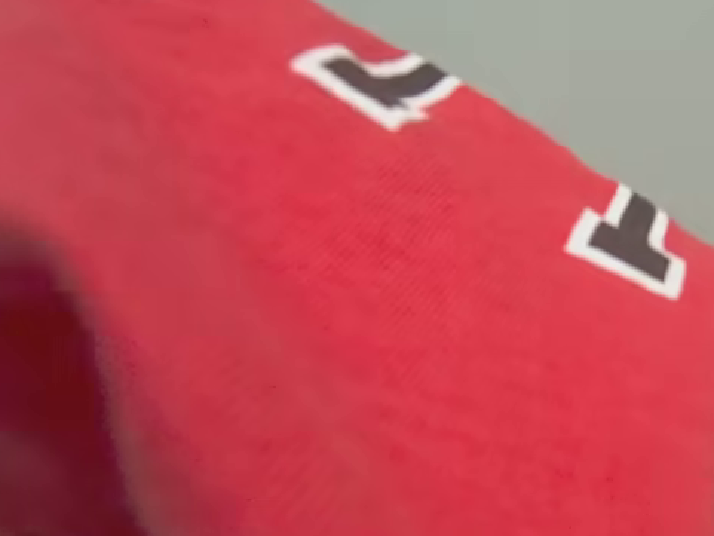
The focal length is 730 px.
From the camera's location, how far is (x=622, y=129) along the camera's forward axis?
591 mm

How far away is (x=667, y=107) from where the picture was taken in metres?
0.562

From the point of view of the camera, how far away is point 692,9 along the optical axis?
1.722 feet

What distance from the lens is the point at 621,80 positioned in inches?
22.76
